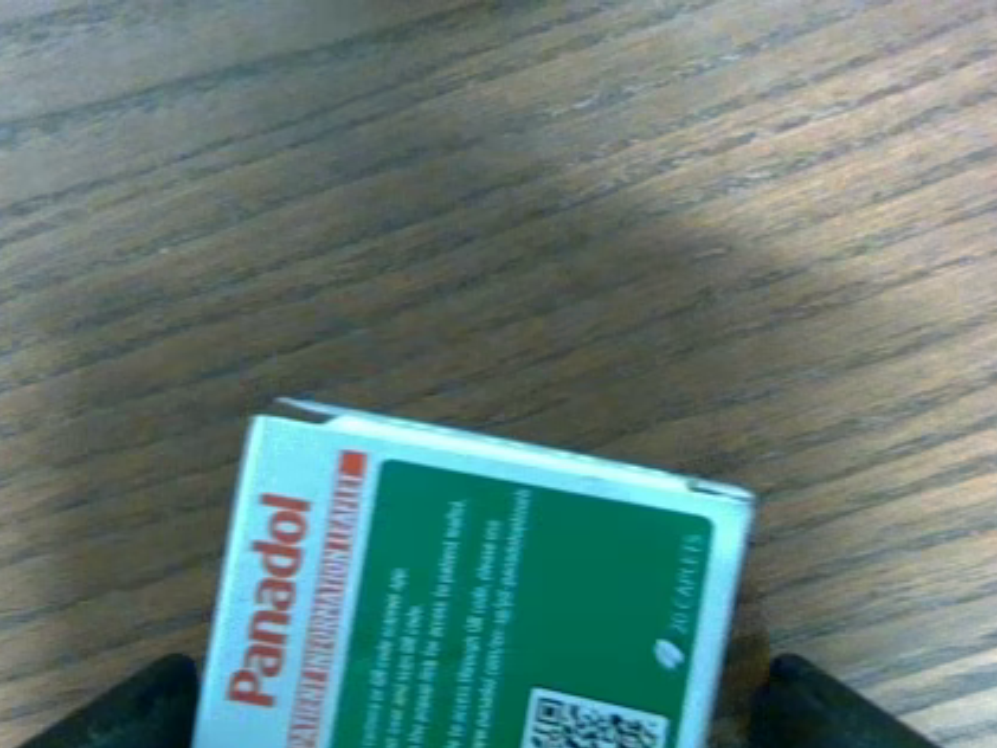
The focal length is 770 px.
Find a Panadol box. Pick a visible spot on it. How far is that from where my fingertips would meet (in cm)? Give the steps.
Where the fingertips would meet: pixel (465, 698), depth ≈ 9.5 cm
Panadol box: pixel (467, 640), depth ≈ 7.5 cm
Ahead = object depth - fingertip depth = 7.5 - 9.5 = -2.0 cm
Right of the fingertips ≈ 0.0 cm
Down from the fingertips ≈ -1.3 cm
Straight-line distance = sqrt(ahead^2 + right^2 + down^2) = sqrt((-2.0)^2 + 0.0^2 + (-1.3)^2) = 2.4 cm
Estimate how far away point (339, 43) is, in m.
0.11
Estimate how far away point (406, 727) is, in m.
0.07
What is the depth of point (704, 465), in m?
0.10
